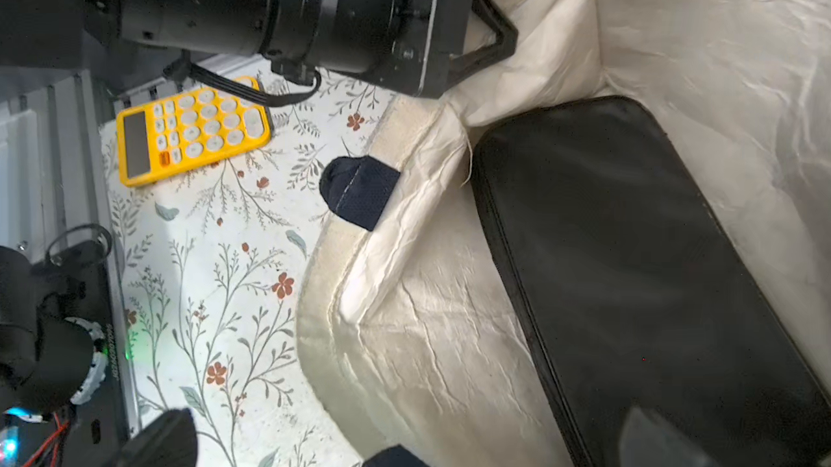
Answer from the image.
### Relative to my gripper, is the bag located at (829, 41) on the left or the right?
right

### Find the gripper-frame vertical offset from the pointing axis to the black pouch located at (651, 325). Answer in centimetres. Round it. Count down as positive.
14

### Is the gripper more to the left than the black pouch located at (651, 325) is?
Yes

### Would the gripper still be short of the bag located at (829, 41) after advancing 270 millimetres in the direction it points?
No

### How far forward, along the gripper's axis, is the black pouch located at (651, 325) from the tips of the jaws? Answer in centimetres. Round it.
18

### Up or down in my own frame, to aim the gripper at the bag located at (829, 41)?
up

